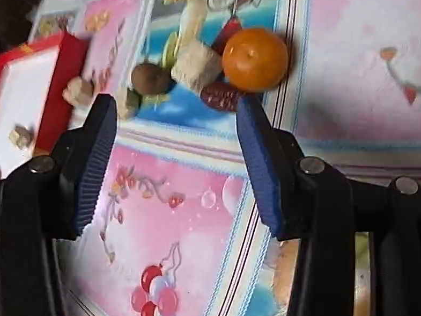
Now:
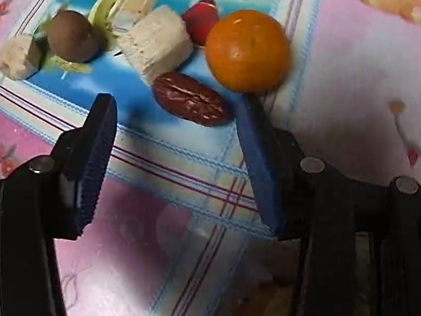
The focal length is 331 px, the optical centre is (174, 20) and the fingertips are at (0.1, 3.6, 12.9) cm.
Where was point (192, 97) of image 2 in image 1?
[223, 97]
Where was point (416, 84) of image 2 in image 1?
[405, 25]
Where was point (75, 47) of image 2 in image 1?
[153, 86]
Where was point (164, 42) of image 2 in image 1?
[197, 64]
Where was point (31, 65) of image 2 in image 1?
[132, 107]
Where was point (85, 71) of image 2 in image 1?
[167, 99]
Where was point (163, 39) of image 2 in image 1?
[196, 62]
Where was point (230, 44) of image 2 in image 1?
[235, 60]
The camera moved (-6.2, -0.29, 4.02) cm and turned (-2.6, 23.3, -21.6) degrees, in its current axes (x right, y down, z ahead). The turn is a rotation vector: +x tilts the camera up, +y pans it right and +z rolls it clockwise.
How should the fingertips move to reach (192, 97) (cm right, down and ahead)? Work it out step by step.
Match in image 1: (223, 97)
Lens distortion: small
Corrected for the turn = (223, 97) rotated by (2.6, -23.3, 21.6) degrees = (59, 71)
Shift in x = 59 - 192 = -133 px
Pixels from centre = 59 - 174 = -115 px
Depth = (focal length * move right - pixels from centre * move ahead) / shift = (331 * (-6.2) - (-115) * 4.02) / (-133) = (-2052.2 - (-462.3)) / (-133) = -1589.9 / (-133) = 12.0 cm
Right of the camera = (x - centre x) * depth / focal length = (192 - 174) * 12.0 / 331 = 0.7 cm
Down from the camera = (y - centre y) * depth / focal length = (97 - 20) * 12.0 / 331 = 2.8 cm
Offset = (right, down, depth) - fingertips = (0.7, 2.8, 12.0) - (0.1, 3.6, 12.9) = (0.6, -0.8, -0.9) cm
Between the fingers? maybe
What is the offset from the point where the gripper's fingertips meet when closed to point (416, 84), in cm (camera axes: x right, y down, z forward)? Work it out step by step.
Match in image 1: (405, 25)
Lens distortion: too large to triangulate
Estimated depth ~ 11.0 cm
Right of the camera ~ 10.2 cm
Down from the camera ~ 2.7 cm
Offset = (right, down, depth) - fingertips = (10.2, 2.7, 11.0) - (0.1, 3.6, 12.9) = (10.1, -0.9, -1.9) cm
Between the fingers? no
